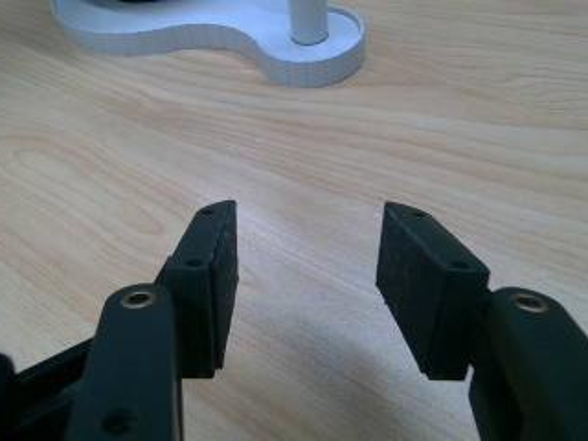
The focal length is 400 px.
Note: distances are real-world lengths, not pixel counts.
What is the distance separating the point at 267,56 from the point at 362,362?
0.522 feet

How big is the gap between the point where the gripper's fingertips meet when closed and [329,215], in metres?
0.048

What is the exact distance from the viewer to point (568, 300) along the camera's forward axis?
13.2 centimetres

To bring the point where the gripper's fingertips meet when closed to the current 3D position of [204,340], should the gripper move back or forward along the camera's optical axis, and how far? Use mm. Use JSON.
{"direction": "back", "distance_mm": 37}

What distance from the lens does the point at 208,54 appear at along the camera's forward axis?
0.239 metres

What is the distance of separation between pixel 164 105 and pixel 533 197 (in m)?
0.179

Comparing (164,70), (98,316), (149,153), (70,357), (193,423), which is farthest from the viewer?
(164,70)

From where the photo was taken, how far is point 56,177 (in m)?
0.185

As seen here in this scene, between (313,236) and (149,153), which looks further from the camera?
(149,153)

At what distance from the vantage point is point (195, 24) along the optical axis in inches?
9.22

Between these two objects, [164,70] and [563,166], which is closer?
[563,166]

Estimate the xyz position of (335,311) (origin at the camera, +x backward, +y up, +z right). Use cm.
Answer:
(-13.5, -3.1, 1.4)

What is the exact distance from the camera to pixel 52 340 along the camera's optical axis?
0.136 m

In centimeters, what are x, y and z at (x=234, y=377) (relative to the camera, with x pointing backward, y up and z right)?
(-12.4, -4.9, -1.9)

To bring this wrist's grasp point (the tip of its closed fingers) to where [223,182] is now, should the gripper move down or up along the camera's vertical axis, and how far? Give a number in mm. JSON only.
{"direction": "up", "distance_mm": 23}

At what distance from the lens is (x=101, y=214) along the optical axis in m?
0.169

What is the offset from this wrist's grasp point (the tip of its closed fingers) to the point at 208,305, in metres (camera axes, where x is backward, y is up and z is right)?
(0.039, -0.009, -0.020)

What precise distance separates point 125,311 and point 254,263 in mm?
85

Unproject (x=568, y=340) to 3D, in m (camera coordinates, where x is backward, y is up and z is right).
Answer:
(-0.062, -0.018, 0.042)

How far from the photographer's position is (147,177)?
0.590 feet

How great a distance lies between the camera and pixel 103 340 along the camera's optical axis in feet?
0.189

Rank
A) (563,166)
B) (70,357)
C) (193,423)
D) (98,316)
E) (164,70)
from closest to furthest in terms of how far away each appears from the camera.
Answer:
(70,357) < (193,423) < (98,316) < (563,166) < (164,70)

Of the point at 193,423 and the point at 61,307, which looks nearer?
the point at 193,423

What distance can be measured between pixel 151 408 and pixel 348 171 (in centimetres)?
13.9

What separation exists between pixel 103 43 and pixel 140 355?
0.820 feet

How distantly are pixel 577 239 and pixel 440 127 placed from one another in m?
0.071

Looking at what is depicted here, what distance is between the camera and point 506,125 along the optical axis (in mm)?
181
